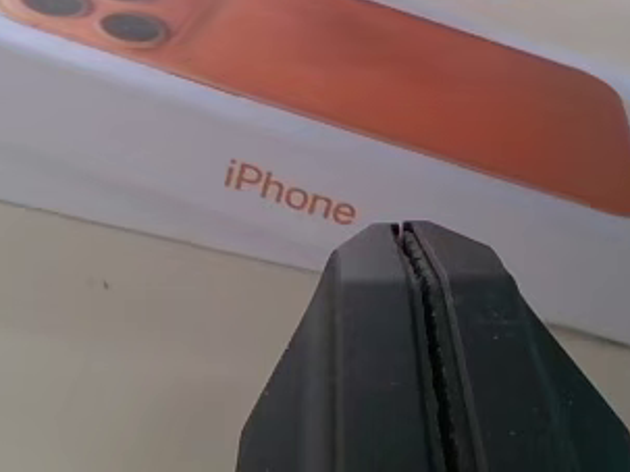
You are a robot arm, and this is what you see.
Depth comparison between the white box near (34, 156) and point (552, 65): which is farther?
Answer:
point (552, 65)
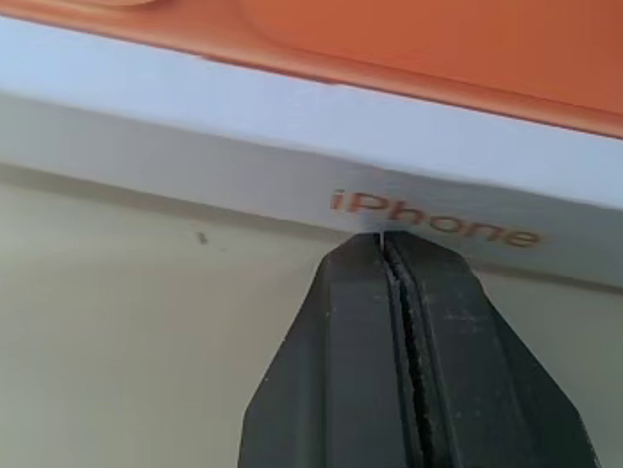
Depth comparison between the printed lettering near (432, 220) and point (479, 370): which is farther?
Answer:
the printed lettering near (432, 220)
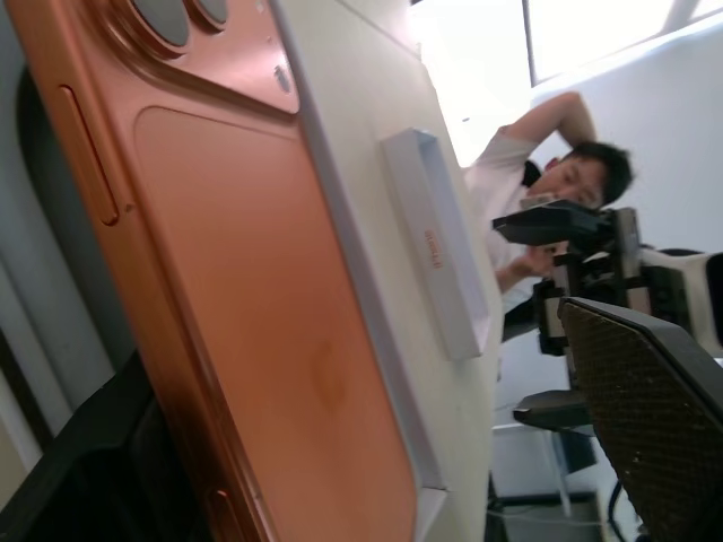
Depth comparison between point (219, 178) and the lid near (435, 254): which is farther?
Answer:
the lid near (435, 254)
